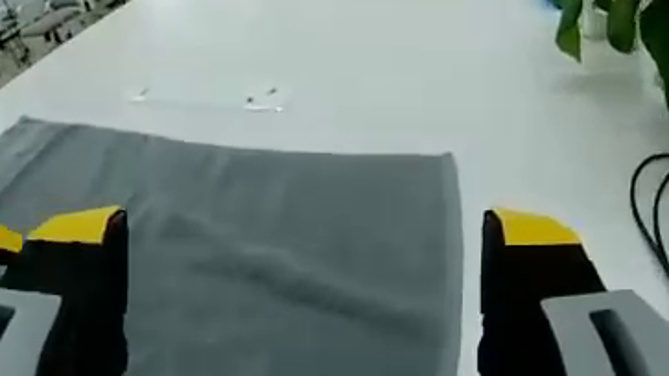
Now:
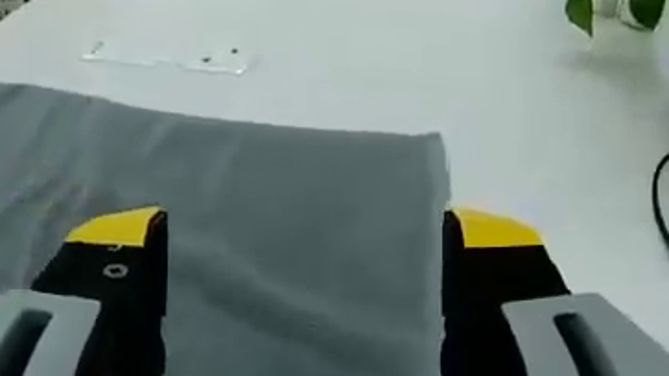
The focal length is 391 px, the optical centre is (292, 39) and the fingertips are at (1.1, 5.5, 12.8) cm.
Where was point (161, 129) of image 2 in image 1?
[218, 162]
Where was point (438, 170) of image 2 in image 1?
[451, 185]
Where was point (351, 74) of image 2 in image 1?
[375, 107]
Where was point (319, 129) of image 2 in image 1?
[352, 155]
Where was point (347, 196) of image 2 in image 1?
[378, 208]
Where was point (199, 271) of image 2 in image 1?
[265, 273]
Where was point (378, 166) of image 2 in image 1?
[402, 183]
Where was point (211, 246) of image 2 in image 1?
[272, 252]
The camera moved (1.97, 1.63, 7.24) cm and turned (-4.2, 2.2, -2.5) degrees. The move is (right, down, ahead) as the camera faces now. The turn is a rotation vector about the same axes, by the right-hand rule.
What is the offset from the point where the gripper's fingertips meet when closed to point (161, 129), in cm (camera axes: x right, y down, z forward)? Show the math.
Match in image 1: (218, 162)
Lens distortion: too large to triangulate
Depth by eye ≈ 34.8 cm
Right of the camera ≈ -12.4 cm
Down from the camera ≈ 8.5 cm
Offset = (right, down, depth) - fingertips = (-12.4, 8.5, 34.8) - (1.1, 5.5, 12.8) = (-13.5, 3.0, 22.0) cm
If I closed now, would that point be between the fingertips? no
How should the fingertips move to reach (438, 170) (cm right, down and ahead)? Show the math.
Match in image 1: (451, 185)
Lens distortion: too large to triangulate
Depth by eye ≈ 26.3 cm
Right of the camera ≈ 10.8 cm
Down from the camera ≈ 9.7 cm
Offset = (right, down, depth) - fingertips = (10.8, 9.7, 26.3) - (1.1, 5.5, 12.8) = (9.7, 4.2, 13.5) cm
If I closed now, would that point be between the fingertips? no
